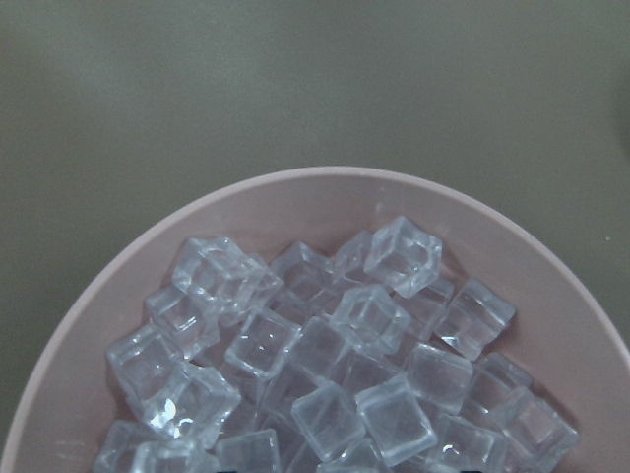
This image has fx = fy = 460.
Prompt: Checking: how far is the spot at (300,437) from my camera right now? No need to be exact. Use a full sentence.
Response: The distance from the camera to the spot at (300,437) comes out to 17 centimeters.

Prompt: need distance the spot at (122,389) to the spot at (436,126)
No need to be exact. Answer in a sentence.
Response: The real-world distance between the spot at (122,389) and the spot at (436,126) is approximately 24 centimeters.

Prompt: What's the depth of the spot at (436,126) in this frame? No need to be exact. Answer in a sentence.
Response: Seen from the camera, the spot at (436,126) lies at a depth of 30 centimeters.

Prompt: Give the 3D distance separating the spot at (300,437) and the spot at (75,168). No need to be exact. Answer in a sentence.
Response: In the real scene, the spot at (300,437) and the spot at (75,168) are separated by 20 centimeters, point to point.

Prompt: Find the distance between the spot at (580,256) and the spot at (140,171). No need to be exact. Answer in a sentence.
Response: A string stretched from the spot at (580,256) to the spot at (140,171) would measure 27 centimeters.

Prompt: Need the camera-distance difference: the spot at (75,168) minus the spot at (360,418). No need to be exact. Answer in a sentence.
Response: The front-to-back separation from the spot at (360,418) back to the spot at (75,168) is 9 centimeters.

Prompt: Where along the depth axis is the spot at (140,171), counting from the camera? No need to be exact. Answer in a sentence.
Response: The picture puts the spot at (140,171) at a depth of 27 centimeters.

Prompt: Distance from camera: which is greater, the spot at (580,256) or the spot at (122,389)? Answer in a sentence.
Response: As for the spot at (580,256) and the spot at (122,389), the farther away is the spot at (580,256).

